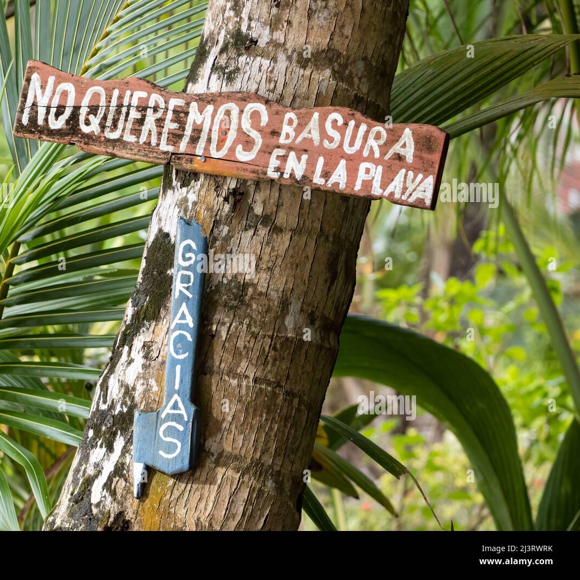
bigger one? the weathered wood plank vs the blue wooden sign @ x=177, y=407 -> The weathered wood plank.
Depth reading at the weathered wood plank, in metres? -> 1.31m.
